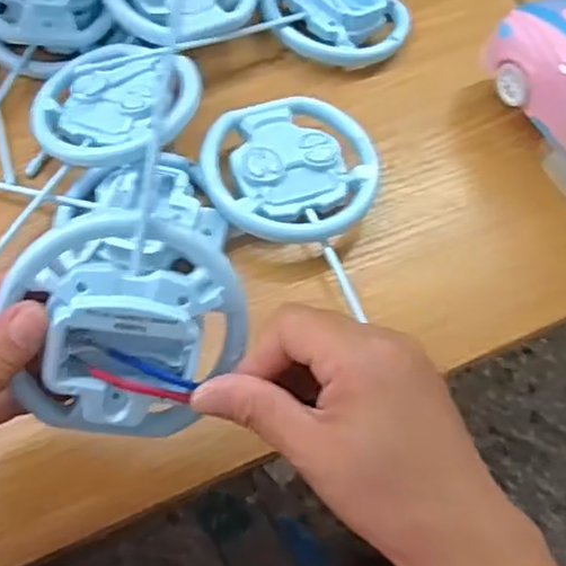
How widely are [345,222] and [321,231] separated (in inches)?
0.58

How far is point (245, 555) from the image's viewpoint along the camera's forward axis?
1064 millimetres

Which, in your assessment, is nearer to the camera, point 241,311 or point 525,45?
point 241,311

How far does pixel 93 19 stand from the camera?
0.473m

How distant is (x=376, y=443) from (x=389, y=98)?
306 millimetres

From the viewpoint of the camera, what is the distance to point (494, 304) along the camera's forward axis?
440 mm

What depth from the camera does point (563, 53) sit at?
44.0 centimetres

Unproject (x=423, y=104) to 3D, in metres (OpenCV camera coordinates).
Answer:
(0.093, -0.122, 0.510)

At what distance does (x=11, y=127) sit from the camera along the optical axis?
0.456m

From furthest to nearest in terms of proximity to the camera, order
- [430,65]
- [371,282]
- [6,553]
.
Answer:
1. [430,65]
2. [371,282]
3. [6,553]

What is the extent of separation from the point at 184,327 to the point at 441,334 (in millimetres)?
190

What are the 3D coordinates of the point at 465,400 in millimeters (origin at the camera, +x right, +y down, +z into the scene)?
(287, 187, 1251)

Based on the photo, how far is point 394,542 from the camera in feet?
0.902

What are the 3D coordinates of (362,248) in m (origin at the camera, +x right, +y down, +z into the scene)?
(0.046, -0.022, 0.457)

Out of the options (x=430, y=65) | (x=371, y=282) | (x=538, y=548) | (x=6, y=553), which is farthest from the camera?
(x=430, y=65)

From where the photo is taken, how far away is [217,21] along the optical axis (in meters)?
0.473

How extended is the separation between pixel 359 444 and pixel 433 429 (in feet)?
0.097

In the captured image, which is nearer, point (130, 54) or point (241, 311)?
point (241, 311)

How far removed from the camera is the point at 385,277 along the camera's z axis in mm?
448

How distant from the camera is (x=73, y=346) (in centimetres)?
29.2

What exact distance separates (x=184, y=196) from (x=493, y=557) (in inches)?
9.50

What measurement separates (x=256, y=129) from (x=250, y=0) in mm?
100

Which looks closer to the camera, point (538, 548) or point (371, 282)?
point (538, 548)
